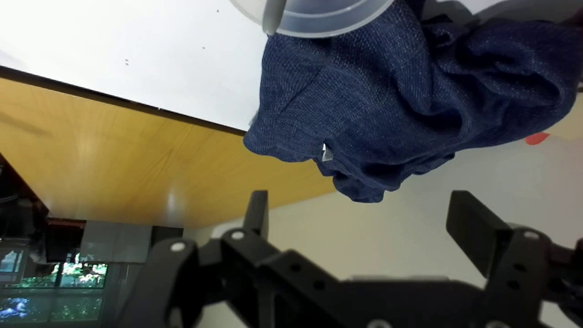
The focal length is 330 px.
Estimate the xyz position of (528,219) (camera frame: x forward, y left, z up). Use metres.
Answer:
(0.627, -0.439, -0.101)

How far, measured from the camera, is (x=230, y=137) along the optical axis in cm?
68.9

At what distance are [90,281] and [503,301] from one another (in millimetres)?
5383

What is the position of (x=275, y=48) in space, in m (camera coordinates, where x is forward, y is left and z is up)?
(0.354, 0.020, 0.123)

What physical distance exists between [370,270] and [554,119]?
660 mm

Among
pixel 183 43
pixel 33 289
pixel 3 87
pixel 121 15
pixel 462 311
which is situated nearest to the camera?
pixel 462 311

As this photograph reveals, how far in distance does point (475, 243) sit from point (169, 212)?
1.771m

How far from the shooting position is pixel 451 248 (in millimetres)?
744

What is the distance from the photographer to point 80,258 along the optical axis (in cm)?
436.1

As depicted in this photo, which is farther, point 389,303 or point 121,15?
point 121,15

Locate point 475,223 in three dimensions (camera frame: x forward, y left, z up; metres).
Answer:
(0.136, -0.073, -0.024)

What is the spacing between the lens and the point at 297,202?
1288 mm

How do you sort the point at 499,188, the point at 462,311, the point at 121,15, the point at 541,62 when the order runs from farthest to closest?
1. the point at 499,188
2. the point at 121,15
3. the point at 541,62
4. the point at 462,311

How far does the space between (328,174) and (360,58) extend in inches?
15.38

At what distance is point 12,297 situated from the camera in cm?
420.8

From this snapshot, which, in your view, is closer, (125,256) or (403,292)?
(403,292)

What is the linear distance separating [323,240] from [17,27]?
0.934m

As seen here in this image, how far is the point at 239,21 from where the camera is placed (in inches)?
14.34

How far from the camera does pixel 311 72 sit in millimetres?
382

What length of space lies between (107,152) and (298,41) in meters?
0.680

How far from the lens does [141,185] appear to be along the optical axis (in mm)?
1139

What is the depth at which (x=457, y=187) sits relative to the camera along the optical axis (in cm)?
75.4

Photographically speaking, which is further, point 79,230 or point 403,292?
point 79,230
